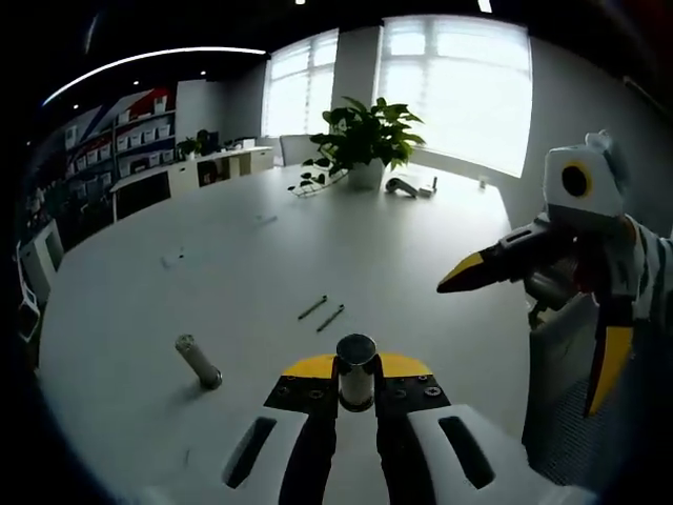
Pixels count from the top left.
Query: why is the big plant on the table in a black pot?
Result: It isn't, the pot is white.
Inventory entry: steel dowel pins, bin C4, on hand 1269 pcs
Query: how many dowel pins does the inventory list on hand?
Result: 1269 pcs
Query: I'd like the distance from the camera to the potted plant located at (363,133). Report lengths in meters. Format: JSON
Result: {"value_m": 0.691}
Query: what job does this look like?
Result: Handling small parts on a table
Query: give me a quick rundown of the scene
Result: A gripper with yellow-tipped fingers holds a metallic cylinder over a large white table, with another cylinder and two thin rod-like pieces lying nearby. A second gripper with black and yellow fingers is at the right. Behind are a leafy potted plant, bright windows with blinds, and shelves of white bins.
